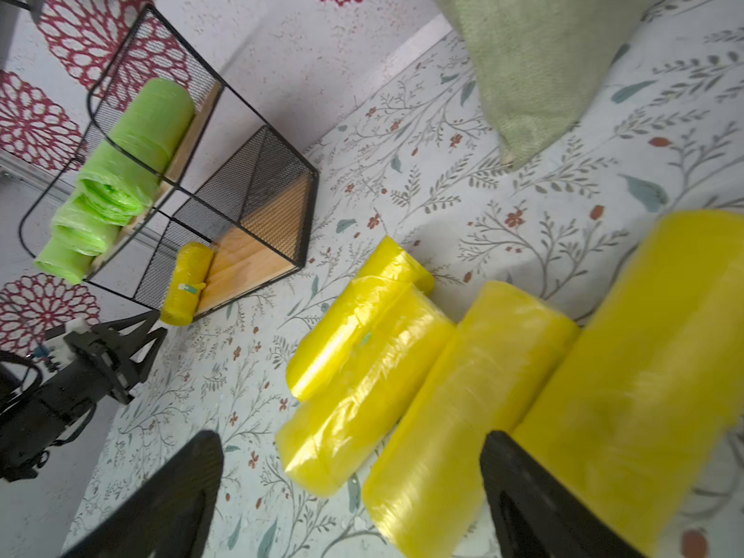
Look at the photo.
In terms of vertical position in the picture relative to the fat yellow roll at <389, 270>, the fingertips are further down.
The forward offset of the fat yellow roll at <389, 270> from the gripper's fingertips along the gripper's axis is 14.3 cm.
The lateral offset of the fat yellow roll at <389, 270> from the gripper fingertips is 2.7 cm to the right.
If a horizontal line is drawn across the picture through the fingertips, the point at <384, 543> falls below it.
